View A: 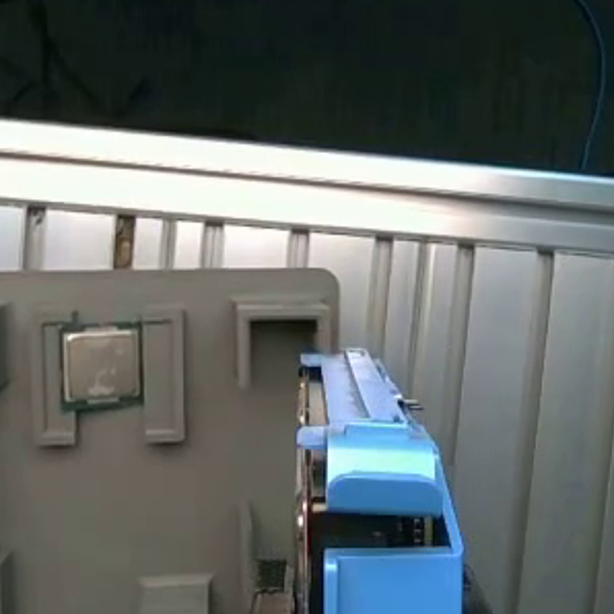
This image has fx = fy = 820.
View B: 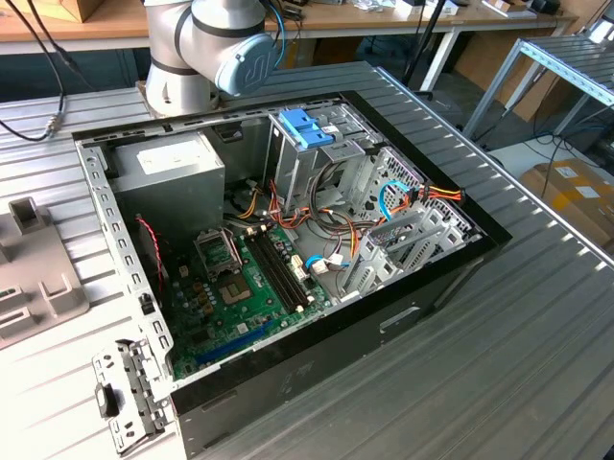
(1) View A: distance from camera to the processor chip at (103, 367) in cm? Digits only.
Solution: 35.3
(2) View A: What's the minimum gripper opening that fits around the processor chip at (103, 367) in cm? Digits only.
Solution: 3.2
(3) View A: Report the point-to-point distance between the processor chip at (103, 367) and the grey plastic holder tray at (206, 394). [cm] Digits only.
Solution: 4.7
